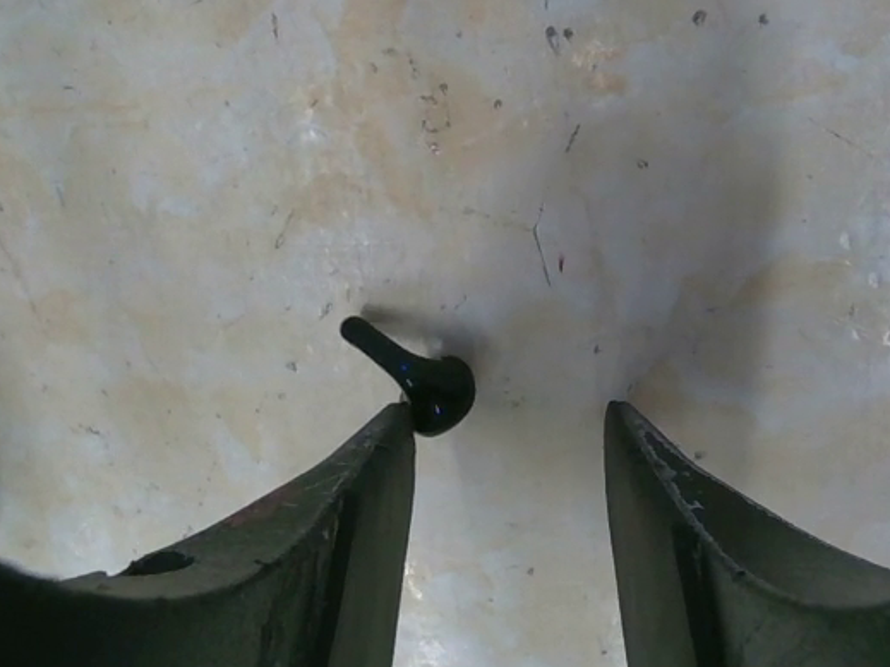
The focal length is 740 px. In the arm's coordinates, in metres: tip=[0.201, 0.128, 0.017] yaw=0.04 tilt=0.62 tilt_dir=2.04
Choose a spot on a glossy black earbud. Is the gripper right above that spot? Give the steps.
Glossy black earbud: pixel (436, 381)
Going straight down, the gripper lands at: (521, 401)
Gap right in the image ≈ -0.016 m
Gap up in the image ≈ 0.006 m
Image right, in the arm's axes = (cos(yaw), sin(yaw)) = (cos(0.04), sin(0.04)) = (0.999, 0.040)
Image up, in the arm's axes = (-sin(yaw), cos(yaw)) = (-0.040, 0.999)
Move = gap right × image right + gap up × image up = -0.016 × (0.999, 0.040) + 0.006 × (-0.040, 0.999) = (-0.016, 0.005) m
Goal = tip + move = (0.201, 0.128) + (-0.016, 0.005) = (0.185, 0.133) m
Distance to move = √((-0.016)² + 0.005²) = 0.017 m
Lined up (within 0.02 m)? 0.017 < 0.02, so yes
